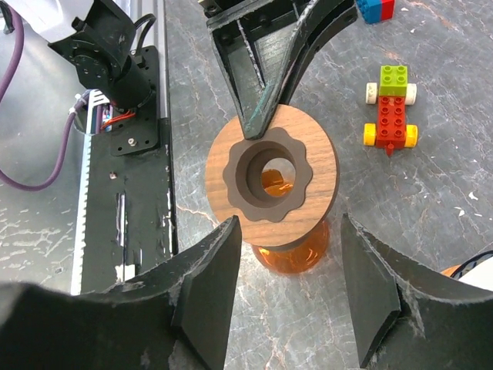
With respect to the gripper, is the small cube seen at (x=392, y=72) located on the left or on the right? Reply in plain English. In this image, the small cube seen at (x=392, y=72) sits on the gripper's right.
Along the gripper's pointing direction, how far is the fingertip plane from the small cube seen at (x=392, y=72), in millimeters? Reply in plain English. The approach-axis offset between the TCP and the small cube seen at (x=392, y=72) is 283 millimeters.
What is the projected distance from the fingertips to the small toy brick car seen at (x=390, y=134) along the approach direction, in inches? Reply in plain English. Along where the gripper points, the separation between its tips and the small toy brick car seen at (x=390, y=134) is 8.4 inches.
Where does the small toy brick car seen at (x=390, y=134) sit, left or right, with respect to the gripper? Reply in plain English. The small toy brick car seen at (x=390, y=134) is positioned to the gripper's right.
